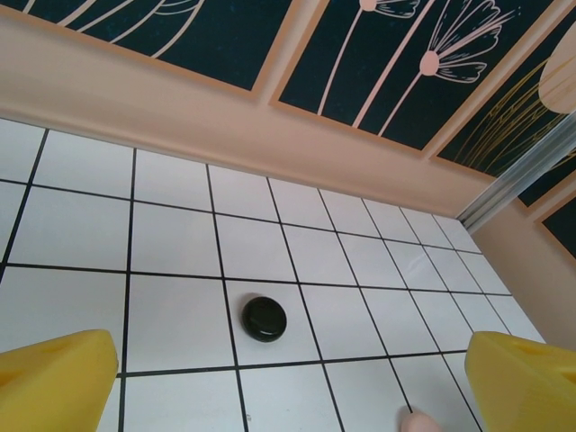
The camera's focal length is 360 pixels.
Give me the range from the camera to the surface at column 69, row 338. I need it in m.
~0.081 m

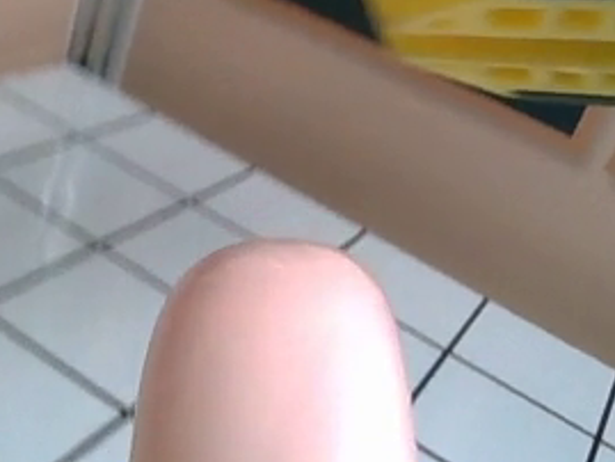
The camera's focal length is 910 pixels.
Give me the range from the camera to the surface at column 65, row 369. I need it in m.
~0.436 m

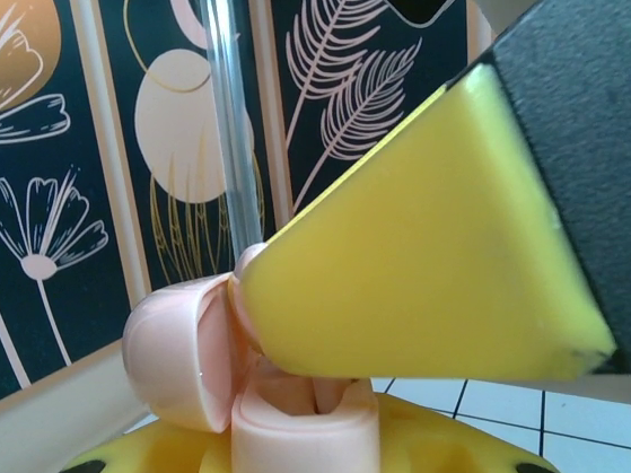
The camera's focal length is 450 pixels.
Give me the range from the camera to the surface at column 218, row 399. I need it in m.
~0.062 m

